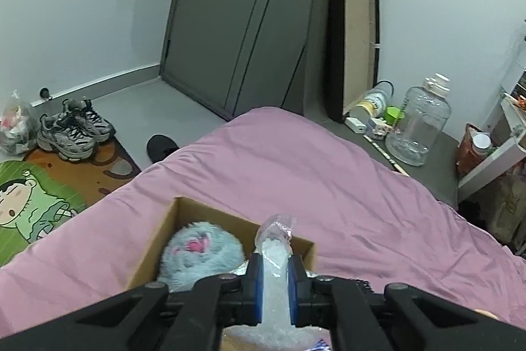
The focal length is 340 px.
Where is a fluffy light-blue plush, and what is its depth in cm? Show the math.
Position in the image: (201, 254)
Edge pixels: (158, 269), (235, 237)
Span in the image = √((235 − 158)² + (269 − 237)²) = 83 px
Actual span ≈ 7.9 cm
Depth = focal length × actual span / span in the image = 340 × 7.9 / 83 = 32.4 cm
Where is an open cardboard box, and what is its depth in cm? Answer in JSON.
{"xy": [190, 208], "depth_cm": 32.4}
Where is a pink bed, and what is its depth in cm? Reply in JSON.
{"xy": [348, 188], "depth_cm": 54.6}
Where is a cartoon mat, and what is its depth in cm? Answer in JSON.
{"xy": [19, 202], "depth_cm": 78.6}
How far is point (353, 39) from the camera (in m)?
0.827
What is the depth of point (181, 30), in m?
1.380
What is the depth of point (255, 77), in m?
1.289
